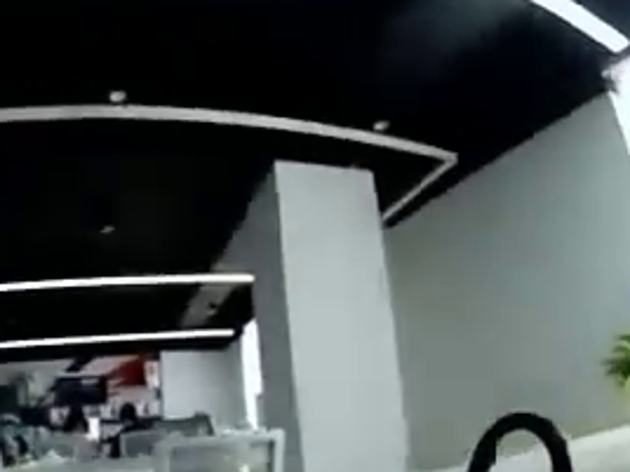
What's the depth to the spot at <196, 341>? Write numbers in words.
five hundred thirty centimetres
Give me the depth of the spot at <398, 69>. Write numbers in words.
two hundred seventy-six centimetres
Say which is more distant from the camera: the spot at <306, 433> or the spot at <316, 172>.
the spot at <316, 172>
